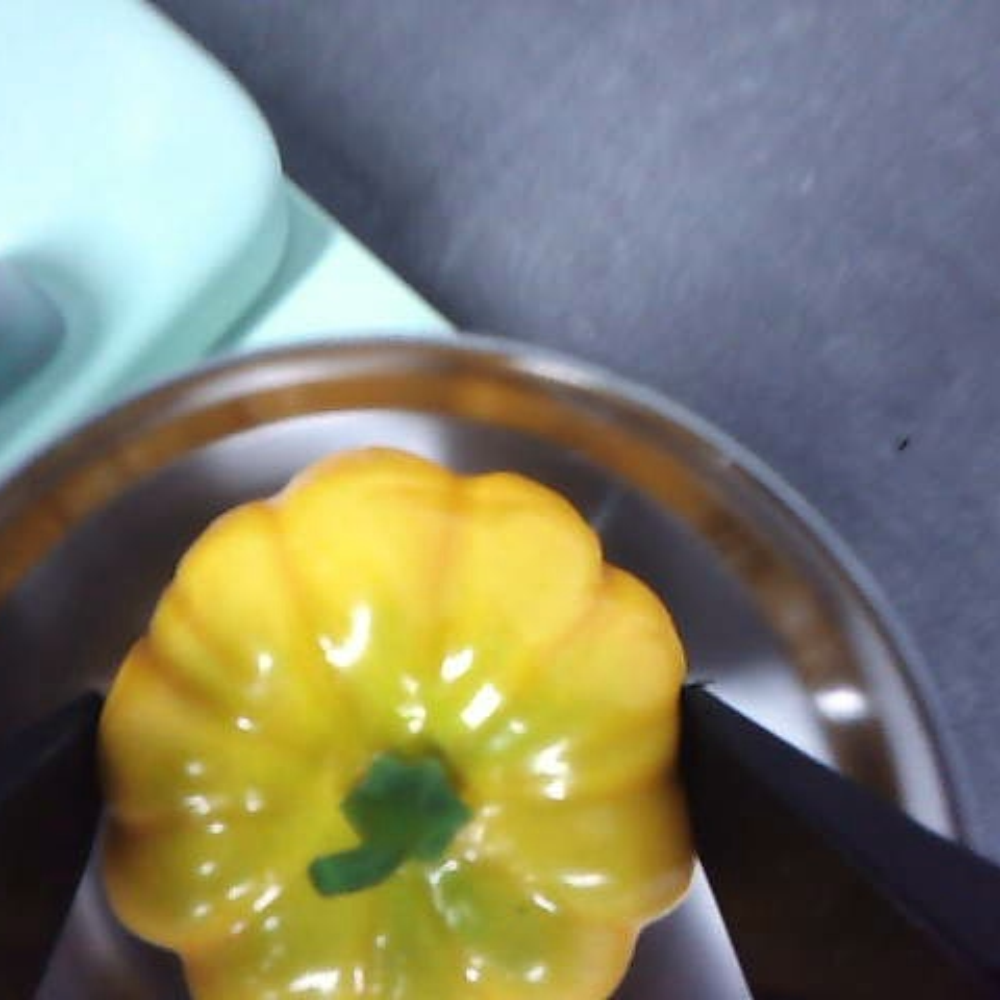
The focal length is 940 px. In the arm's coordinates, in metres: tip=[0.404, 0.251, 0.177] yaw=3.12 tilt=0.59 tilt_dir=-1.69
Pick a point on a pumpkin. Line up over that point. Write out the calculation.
Pumpkin: pixel (407, 805)
Going straight down, the gripper lands at: (397, 722)
Gap right in the picture ≈ 0.000 m
Gap up in the picture ≈ -0.009 m
Picture right, in the arm's axes = (cos(yaw), sin(yaw)) = (cos(3.12), sin(3.12)) = (-1.000, 0.022)
Picture up, in the arm's axes = (-sin(yaw), cos(yaw)) = (-0.022, -1.000)
Move = gap right × picture right + gap up × picture up = 0.000 × (-1.000, 0.022) + (-0.009) × (-0.022, -1.000) = (0.000, 0.009) m
Target = tip + move = (0.404, 0.251) + (0.000, 0.009) = (0.404, 0.260) m
Length of the move = √(0.000² + 0.009²) = 0.009 m
Lined up before moving (within 0.02 m)? 0.009 < 0.02, so yes
